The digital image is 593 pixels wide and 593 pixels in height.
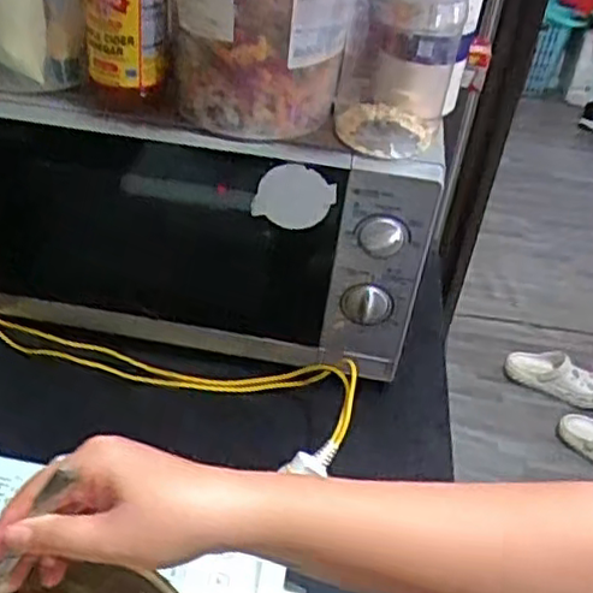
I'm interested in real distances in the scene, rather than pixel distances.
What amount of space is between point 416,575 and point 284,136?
15.73 inches

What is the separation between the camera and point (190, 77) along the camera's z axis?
0.66m

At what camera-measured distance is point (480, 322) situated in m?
2.17

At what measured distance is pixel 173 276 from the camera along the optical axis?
2.837 ft

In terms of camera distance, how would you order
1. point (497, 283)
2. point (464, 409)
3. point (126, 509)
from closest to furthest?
point (126, 509) < point (464, 409) < point (497, 283)

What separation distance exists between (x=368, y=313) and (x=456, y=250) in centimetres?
30.4

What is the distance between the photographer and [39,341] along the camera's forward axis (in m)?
0.80

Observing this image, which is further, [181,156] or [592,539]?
[181,156]

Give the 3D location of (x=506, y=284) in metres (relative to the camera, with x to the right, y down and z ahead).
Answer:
(0.607, -0.035, 2.289)

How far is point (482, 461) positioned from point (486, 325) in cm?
46.4

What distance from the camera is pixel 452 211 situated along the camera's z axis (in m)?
0.95

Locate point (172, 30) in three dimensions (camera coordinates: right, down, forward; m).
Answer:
(-0.106, -0.228, 0.656)

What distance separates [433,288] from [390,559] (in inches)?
25.52

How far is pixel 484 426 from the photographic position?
1887 millimetres

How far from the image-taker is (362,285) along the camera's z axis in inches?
28.40

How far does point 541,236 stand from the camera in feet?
7.97

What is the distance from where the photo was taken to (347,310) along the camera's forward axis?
29.25 inches

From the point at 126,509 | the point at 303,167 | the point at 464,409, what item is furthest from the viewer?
the point at 464,409

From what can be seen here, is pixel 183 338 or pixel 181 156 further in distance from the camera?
pixel 183 338

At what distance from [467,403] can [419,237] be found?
4.393 ft

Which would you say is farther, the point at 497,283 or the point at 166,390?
the point at 497,283

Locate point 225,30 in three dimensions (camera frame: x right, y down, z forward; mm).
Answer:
(-58, -215, 623)

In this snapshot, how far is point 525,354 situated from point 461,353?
0.18 metres
